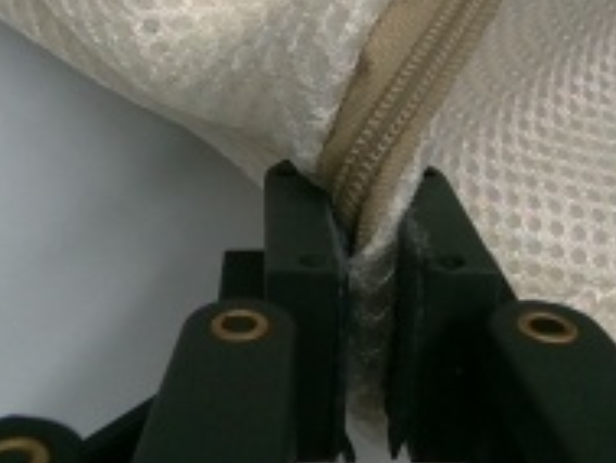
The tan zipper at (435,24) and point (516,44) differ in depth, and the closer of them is the tan zipper at (435,24).
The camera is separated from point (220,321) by 7 cm.
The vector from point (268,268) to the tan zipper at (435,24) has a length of 4 cm.
